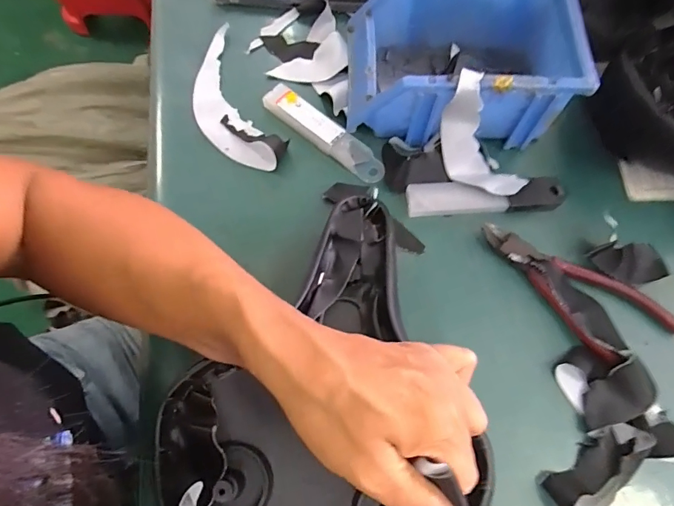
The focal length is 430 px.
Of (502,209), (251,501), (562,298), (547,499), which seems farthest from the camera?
(502,209)

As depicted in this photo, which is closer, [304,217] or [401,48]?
[304,217]

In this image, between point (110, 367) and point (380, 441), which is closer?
point (380, 441)

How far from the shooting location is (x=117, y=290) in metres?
0.236

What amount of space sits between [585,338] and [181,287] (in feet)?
0.891

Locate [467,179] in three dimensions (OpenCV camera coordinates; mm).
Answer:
(107, -60, 351)

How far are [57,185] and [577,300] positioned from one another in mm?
358

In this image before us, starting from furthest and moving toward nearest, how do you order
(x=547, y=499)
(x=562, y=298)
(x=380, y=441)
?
(x=562, y=298) > (x=547, y=499) > (x=380, y=441)

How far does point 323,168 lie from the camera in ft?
1.205

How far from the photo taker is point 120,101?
0.869 m

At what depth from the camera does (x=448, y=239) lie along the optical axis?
13.64 inches

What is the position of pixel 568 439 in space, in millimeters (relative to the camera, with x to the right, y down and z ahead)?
(160, 129, 296)

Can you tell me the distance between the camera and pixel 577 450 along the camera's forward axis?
0.957ft

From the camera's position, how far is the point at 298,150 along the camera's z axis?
1.222 ft

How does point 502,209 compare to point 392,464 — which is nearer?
point 392,464

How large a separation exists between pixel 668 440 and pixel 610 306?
0.093m

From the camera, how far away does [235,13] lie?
436 mm

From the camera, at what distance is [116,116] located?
86.6 cm

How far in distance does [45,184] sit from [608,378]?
38.2cm

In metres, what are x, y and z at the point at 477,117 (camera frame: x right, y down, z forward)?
(0.108, -0.105, 0.332)

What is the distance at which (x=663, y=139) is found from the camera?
334mm

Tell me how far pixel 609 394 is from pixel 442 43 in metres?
0.325

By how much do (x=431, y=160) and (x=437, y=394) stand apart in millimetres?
216
